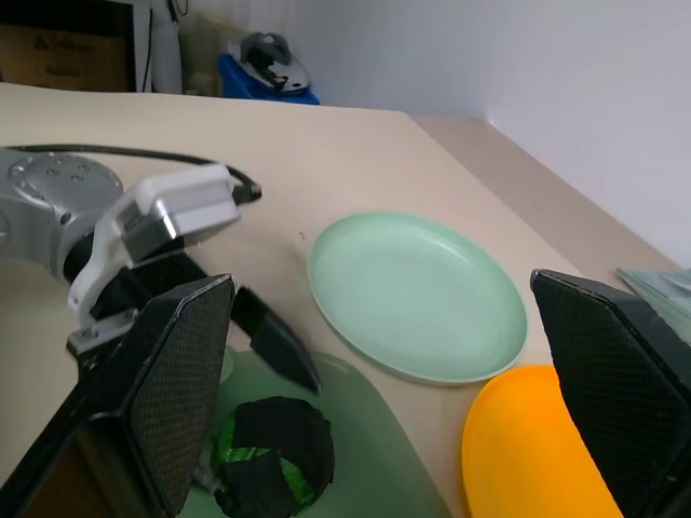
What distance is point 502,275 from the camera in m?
0.417

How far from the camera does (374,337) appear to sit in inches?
13.00

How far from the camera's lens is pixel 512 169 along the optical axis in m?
0.684

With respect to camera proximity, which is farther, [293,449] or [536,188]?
[536,188]

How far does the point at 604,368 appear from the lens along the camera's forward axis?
73 mm

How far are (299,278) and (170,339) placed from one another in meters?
0.293

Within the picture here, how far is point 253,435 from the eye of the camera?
203 millimetres

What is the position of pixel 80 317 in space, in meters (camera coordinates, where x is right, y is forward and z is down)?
(-0.125, 0.203, 0.029)

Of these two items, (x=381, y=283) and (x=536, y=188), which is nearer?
(x=381, y=283)

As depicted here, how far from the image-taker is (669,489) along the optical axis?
2.40 inches

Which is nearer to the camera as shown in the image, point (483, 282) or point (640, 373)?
point (640, 373)

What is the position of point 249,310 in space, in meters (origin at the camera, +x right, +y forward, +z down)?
(-0.054, 0.254, 0.031)

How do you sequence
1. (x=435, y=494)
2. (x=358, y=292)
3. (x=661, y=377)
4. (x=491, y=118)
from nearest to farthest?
(x=661, y=377), (x=435, y=494), (x=358, y=292), (x=491, y=118)

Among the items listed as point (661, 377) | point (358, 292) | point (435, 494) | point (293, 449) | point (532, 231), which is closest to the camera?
point (661, 377)

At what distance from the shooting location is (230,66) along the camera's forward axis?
1345 millimetres

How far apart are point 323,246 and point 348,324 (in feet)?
0.291

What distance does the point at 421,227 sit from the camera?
44.5 cm

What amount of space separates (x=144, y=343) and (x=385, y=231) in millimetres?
381

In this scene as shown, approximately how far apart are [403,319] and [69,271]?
0.240 m

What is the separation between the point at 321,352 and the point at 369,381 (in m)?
0.040

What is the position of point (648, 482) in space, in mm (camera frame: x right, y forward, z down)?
(46, 63, 34)

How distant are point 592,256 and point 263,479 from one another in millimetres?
493

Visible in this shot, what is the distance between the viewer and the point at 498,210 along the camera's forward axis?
0.557 m
